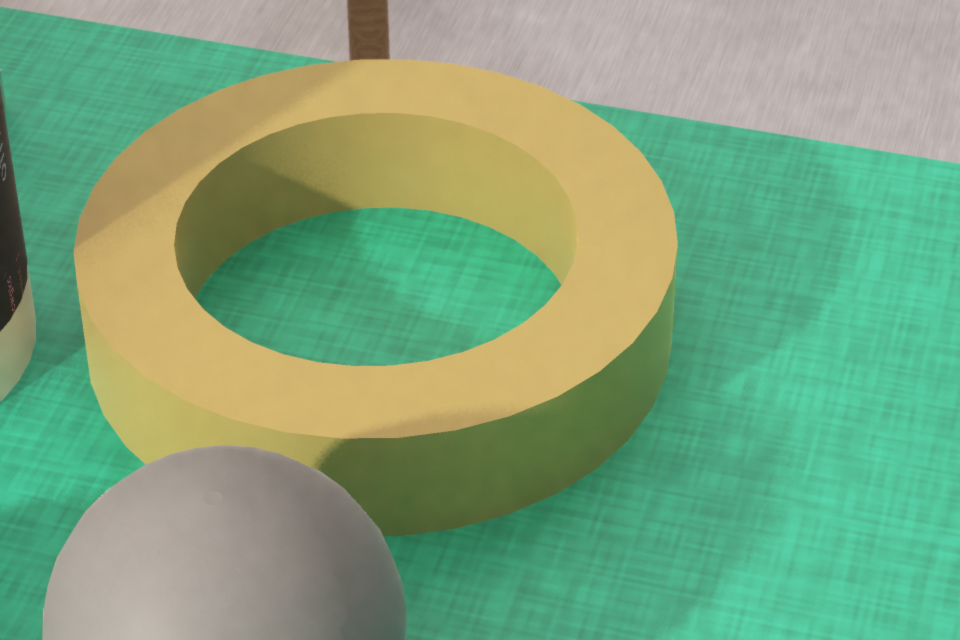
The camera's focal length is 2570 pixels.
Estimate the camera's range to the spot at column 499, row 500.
458 millimeters
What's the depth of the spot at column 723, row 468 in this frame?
470 millimeters
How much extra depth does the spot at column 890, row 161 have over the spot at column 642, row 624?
99 millimeters
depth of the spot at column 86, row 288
472 millimeters
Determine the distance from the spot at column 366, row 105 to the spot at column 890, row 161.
112 millimeters
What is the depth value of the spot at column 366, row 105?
515 millimeters
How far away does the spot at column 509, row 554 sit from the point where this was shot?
453 millimeters
